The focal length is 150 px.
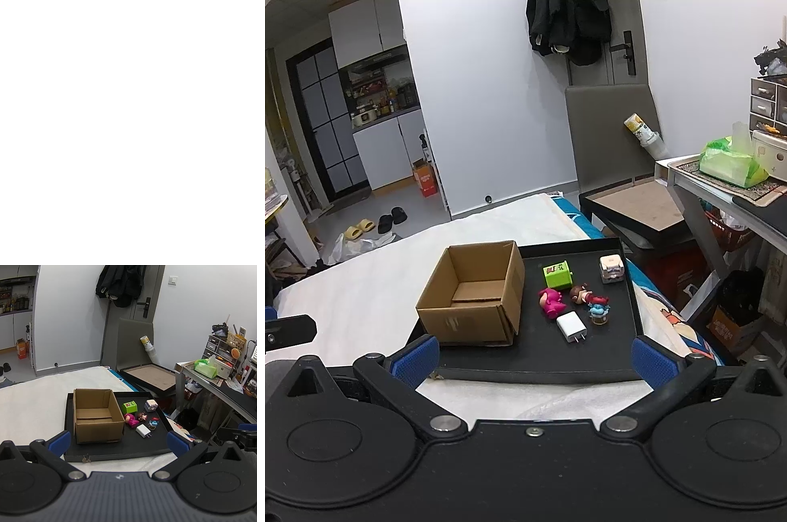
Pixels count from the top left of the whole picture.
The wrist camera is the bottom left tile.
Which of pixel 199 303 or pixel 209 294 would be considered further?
pixel 199 303

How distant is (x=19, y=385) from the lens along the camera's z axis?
0.65m

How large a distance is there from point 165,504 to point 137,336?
1227mm

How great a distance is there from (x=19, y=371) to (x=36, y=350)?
1.504 ft

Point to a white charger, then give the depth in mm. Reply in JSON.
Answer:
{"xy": [143, 431], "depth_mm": 550}

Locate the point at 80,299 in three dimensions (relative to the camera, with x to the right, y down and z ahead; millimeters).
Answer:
(-539, -1114, 1422)

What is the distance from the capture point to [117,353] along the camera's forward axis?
1092 millimetres

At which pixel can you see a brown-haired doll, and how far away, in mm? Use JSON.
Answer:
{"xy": [142, 416], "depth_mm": 616}

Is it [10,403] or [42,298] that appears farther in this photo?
[42,298]

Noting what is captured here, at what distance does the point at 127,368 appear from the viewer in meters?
1.06

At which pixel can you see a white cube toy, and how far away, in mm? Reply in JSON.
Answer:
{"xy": [151, 405], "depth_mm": 665}

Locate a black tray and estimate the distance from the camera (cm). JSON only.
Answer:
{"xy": [132, 449], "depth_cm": 49.6}

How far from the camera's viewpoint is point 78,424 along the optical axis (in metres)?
0.41

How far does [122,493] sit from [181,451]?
0.243ft

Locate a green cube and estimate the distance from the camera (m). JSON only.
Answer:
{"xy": [129, 407], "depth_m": 0.619}

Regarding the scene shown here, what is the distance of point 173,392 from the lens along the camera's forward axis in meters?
0.97

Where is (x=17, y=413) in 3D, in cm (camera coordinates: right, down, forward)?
(-47.7, 8.2, 50.4)

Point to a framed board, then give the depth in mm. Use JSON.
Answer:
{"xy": [150, 378], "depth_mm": 1053}

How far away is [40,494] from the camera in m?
0.04

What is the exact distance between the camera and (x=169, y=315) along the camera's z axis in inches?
43.29

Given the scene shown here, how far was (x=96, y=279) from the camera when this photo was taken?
135.9cm

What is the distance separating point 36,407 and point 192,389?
865 millimetres

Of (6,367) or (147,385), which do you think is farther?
(6,367)
